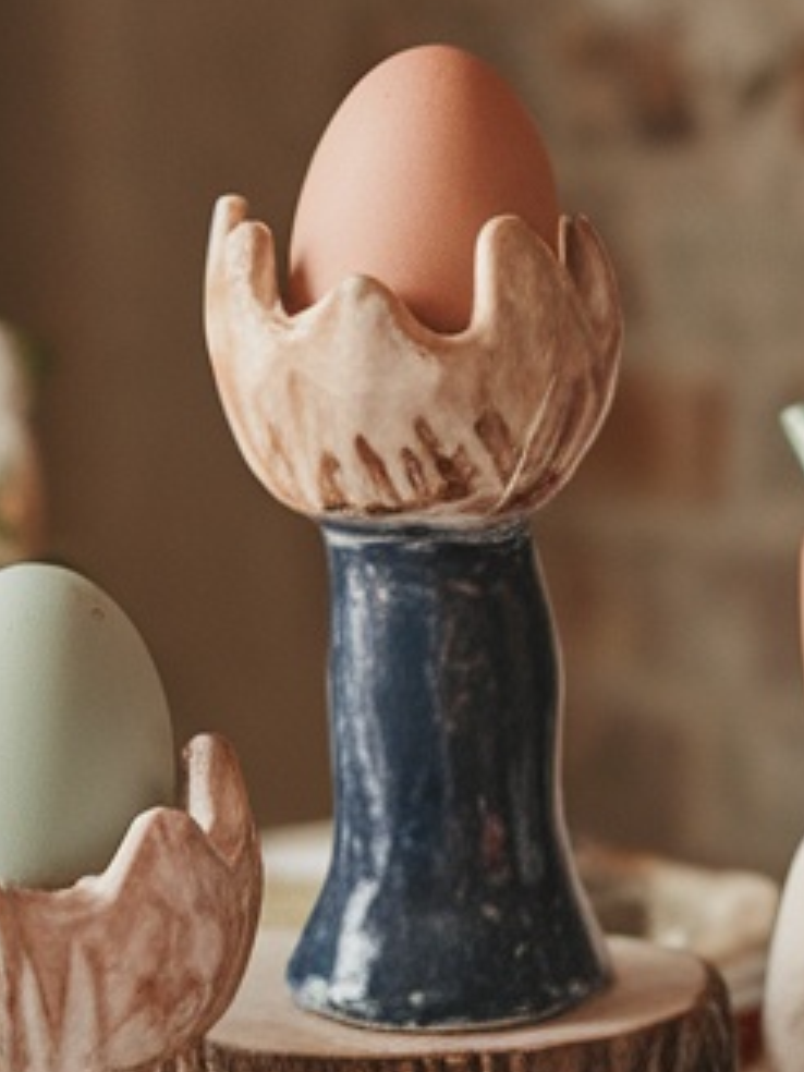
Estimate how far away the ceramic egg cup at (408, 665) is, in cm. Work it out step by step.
Edges: (502, 212), (502, 1028)
Actual span ≈ 20.0 cm
Apparent span = 1028 - 212 = 816 px
Focal length ≈ 4580 px
Distance = focal length · actual span / apparent span = 4580 · 20.0 / 816 = 112.3 cm
